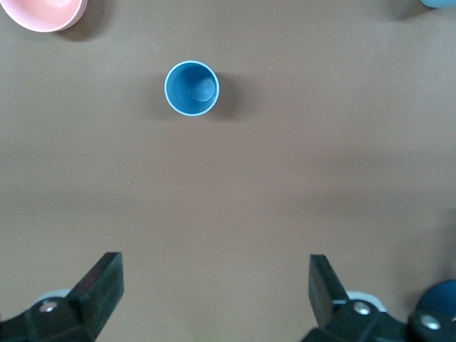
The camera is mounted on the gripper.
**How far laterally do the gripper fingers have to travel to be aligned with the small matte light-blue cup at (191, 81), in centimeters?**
6.9 cm left

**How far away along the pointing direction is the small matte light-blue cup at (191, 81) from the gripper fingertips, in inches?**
approx. 15.9 in

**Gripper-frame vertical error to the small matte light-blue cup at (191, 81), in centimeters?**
12.6 cm up

